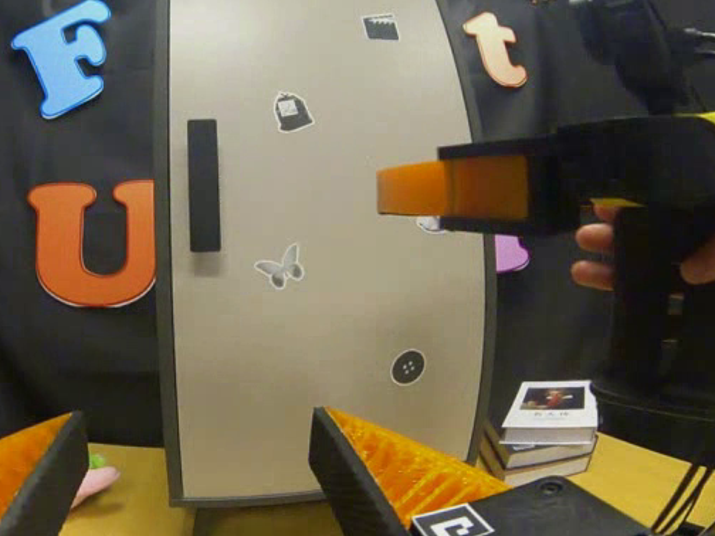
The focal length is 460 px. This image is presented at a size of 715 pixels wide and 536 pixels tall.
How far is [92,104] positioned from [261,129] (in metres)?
0.636

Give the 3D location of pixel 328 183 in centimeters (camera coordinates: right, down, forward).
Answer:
(-2.9, -10.0, 47.2)

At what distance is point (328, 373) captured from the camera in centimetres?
47.3

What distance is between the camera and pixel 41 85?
2.522 ft

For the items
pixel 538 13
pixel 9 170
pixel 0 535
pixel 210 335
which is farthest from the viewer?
pixel 538 13

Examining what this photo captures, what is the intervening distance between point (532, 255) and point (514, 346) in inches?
9.79

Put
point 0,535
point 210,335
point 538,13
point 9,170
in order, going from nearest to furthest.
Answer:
point 0,535
point 210,335
point 9,170
point 538,13

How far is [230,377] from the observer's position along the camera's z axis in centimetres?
44.2

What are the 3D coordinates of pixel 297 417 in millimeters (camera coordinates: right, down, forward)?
(-55, 184, 466)

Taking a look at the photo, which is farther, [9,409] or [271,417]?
[9,409]

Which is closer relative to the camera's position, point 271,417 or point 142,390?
point 271,417

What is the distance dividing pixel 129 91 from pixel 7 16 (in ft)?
1.574

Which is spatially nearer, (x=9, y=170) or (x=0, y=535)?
(x=0, y=535)

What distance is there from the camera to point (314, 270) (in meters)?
0.468

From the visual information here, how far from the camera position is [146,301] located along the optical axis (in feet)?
2.631

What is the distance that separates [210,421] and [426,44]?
564mm

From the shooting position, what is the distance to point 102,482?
51.4 centimetres

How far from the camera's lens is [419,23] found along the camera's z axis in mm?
514

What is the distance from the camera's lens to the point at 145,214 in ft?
2.641

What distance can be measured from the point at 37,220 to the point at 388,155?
73.3cm

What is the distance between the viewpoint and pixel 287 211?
1.504ft

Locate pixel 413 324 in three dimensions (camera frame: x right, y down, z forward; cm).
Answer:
(6.4, 7.0, 50.1)

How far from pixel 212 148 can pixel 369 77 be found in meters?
0.213
